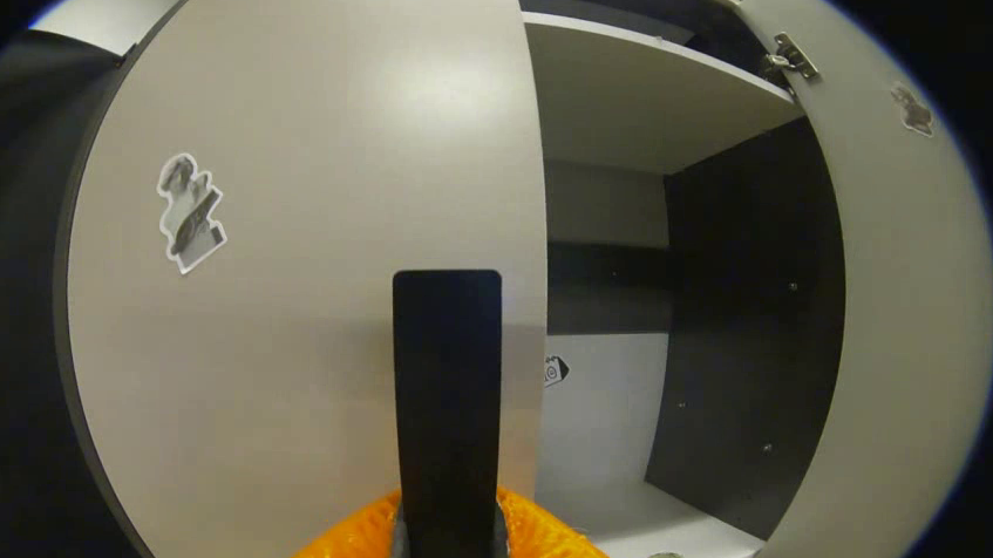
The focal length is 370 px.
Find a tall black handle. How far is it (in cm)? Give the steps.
Location: (446, 299)
Edge pixels: (398, 434), (498, 434)
Size in pixels = 498 - 398 = 100 px
Actual size ~ 2.9 cm
Depth = focal length * actual size / size in pixels = 370 * 2.9 / 100 = 10.7 cm
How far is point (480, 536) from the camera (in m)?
0.105
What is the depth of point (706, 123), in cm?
23.7
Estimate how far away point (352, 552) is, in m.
0.086
